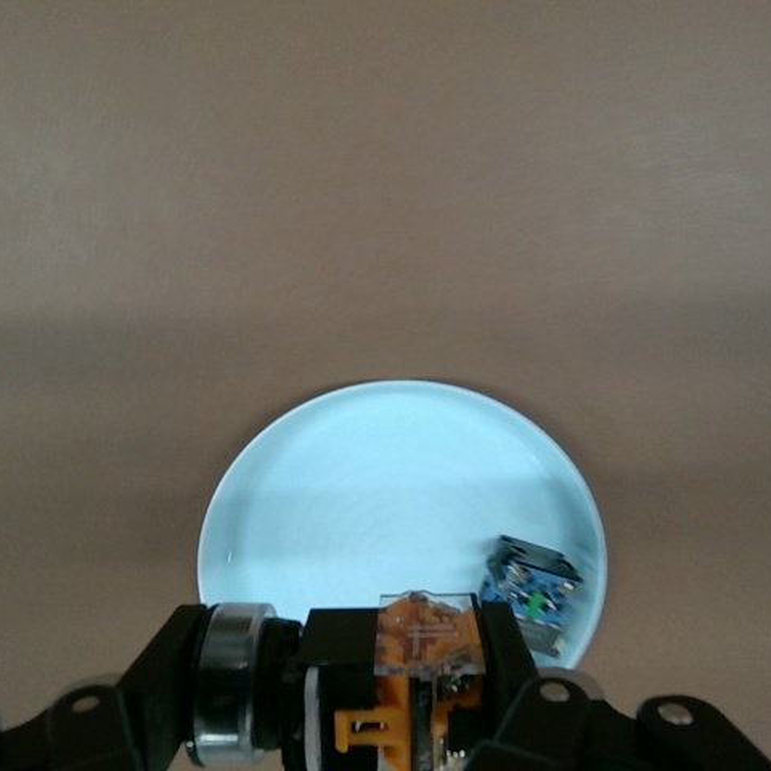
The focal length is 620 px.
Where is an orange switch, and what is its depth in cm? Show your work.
Position in the image: (426, 636)
Edges: (374, 660), (477, 705)
Apparent size = √((477 − 374)² + (705 − 660)²) = 112 px
Physical size ≈ 2.3 cm
Depth = focal length × physical size ÷ apparent size = 620 × 2.3 ÷ 112 = 12.7 cm
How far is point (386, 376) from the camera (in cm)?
27.8
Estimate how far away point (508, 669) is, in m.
0.12
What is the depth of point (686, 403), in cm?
28.0
